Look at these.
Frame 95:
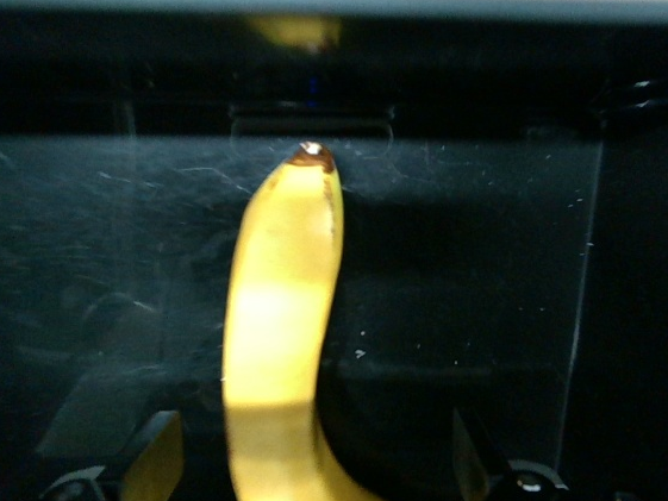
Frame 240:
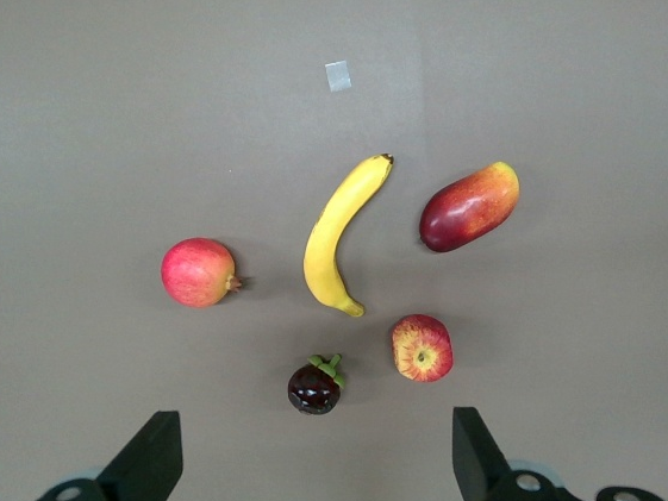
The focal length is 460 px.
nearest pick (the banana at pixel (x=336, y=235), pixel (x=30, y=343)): The banana at pixel (x=336, y=235).
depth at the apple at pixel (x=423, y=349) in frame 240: 493 mm.
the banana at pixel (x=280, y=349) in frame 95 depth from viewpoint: 156 mm.
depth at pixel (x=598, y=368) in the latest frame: 547 mm.
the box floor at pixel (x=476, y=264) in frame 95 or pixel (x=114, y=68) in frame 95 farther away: The box floor at pixel (x=476, y=264) in frame 95.
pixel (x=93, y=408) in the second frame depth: 603 mm.
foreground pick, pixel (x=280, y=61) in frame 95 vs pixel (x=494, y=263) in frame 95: Pixel (x=280, y=61) in frame 95.
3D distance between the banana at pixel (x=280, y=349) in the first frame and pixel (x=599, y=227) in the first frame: 131 mm.
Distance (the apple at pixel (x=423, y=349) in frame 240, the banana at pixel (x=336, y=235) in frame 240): 155 mm.
